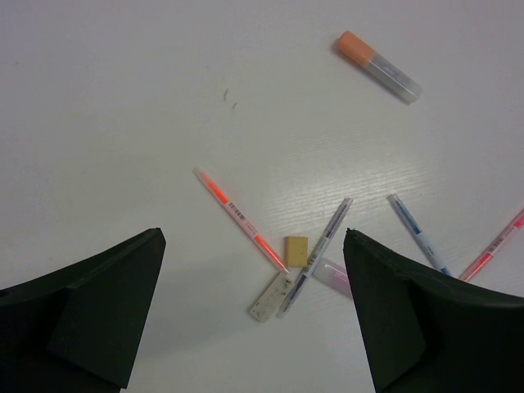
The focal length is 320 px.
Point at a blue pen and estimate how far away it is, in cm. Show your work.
Location: (330, 231)
Opposite edges: (281, 316), (349, 198)
Span in the image = sqrt((349 - 281)^2 + (316 - 198)^2) = 136 px
Real span: about 15.2 cm
Distance from the camera = focal length * real span / span in the image = 320 * 15.2 / 136 = 35.8 cm
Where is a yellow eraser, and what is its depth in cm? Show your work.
Location: (295, 243)
Opposite edges: (296, 237), (296, 266)
Span in the image = 266 - 237 = 29 px
Real span: about 3.2 cm
Distance from the camera = focal length * real span / span in the image = 320 * 3.2 / 29 = 35.3 cm
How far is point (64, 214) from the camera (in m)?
0.34
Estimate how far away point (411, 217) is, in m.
0.37
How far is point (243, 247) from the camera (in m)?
0.35
